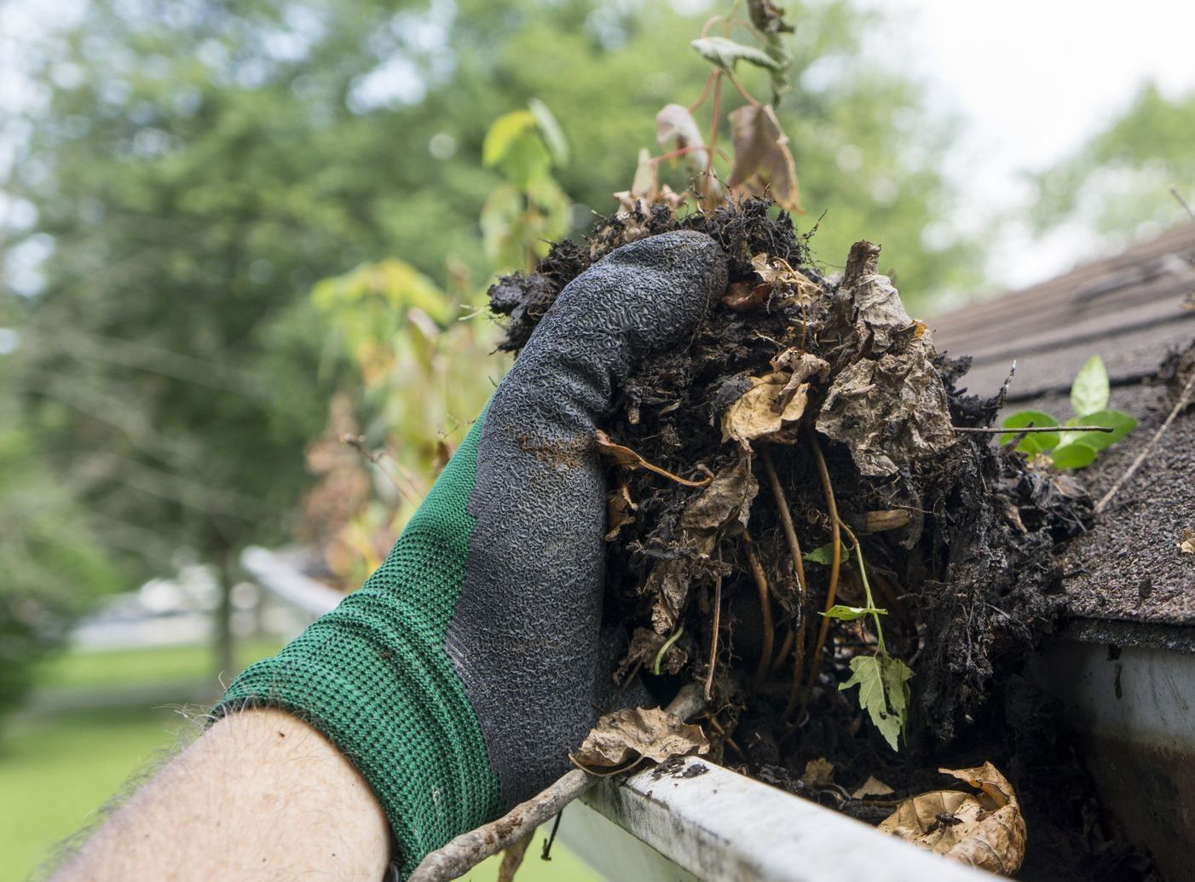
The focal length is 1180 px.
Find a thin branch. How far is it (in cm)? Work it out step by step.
Position in the image: (832, 578)
Edge pixels: (793, 730), (815, 434)
Size in pixels = √((815 − 793)² + (730 − 434)²) = 297 px
True size ≈ 7.9 cm
Distance = focal length × true size / size in pixels = 1180 × 7.9 / 297 = 31.4 cm
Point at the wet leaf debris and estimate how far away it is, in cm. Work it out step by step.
Position in the image: (816, 516)
Edge pixels: (644, 201), (1027, 813)
Size in pixels = √((1027 − 644)² + (813 − 201)²) = 722 px
True size ≈ 19.7 cm
Distance = focal length × true size / size in pixels = 1180 × 19.7 / 722 = 32.2 cm
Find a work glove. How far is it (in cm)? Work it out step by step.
Position in the image: (493, 576)
Edge pixels: (401, 873), (674, 232)
Size in pixels = √((674 − 401)² + (873 − 232)²) = 697 px
True size ≈ 18.7 cm
Distance = focal length × true size / size in pixels = 1180 × 18.7 / 697 = 31.7 cm
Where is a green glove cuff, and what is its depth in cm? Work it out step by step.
Position in the image: (395, 677)
Edge pixels: (403, 873), (482, 418)
Size in pixels = √((482 − 403)² + (873 − 418)²) = 462 px
True size ≈ 12.0 cm
Distance = focal length × true size / size in pixels = 1180 × 12.0 / 462 = 30.6 cm
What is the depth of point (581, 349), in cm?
32.9
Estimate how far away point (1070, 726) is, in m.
0.32
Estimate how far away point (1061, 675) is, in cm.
32.0
